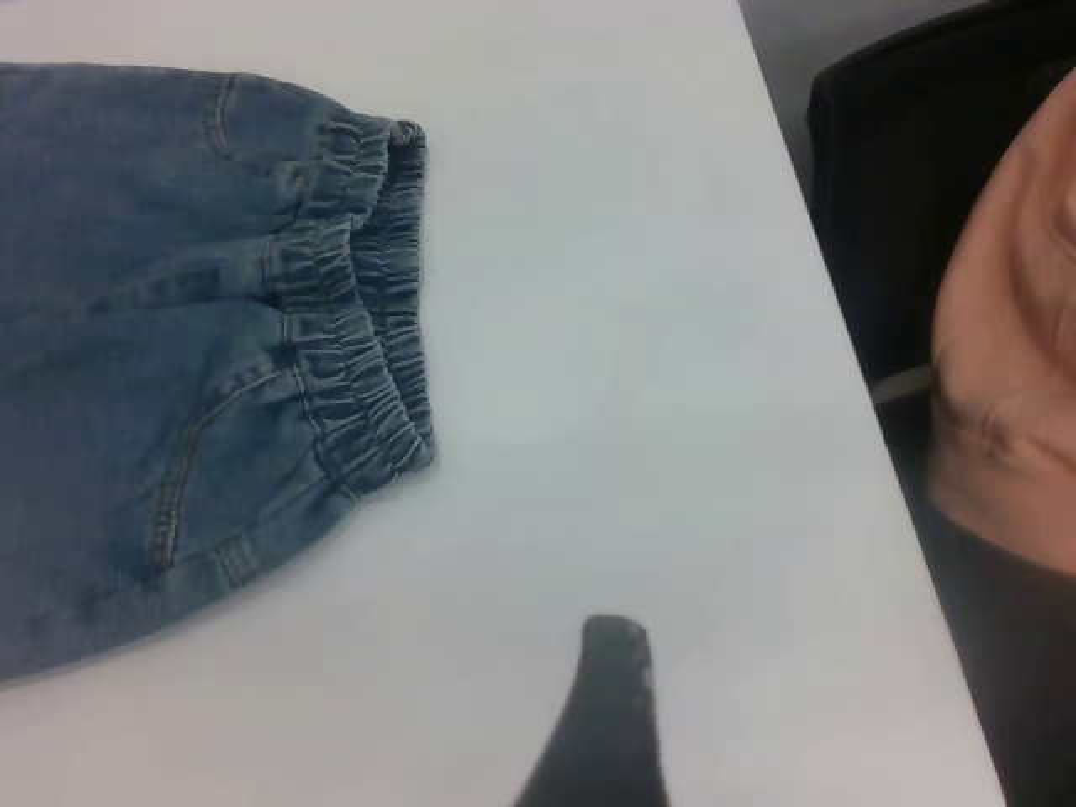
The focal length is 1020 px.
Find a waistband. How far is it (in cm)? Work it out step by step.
Position in the image: (362, 321)
Opposite edges: (278, 305), (418, 301)
Span in the image = √((418 − 278)² + (305 − 301)²) = 140 px
Physical span ≈ 7.3 cm
Depth = focal length × physical span / span in the image = 1020 × 7.3 / 140 = 53.2 cm
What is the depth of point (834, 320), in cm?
51.9
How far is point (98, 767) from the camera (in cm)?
42.3
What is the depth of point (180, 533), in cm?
47.8
